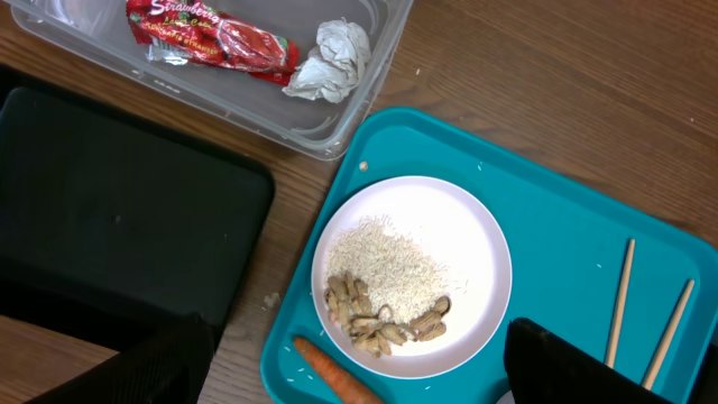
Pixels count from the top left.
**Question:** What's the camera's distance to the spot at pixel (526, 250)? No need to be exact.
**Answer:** roughly 0.36 metres

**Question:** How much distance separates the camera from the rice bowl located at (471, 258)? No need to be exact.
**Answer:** roughly 0.35 metres

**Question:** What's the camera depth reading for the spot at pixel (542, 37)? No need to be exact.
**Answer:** roughly 0.37 metres

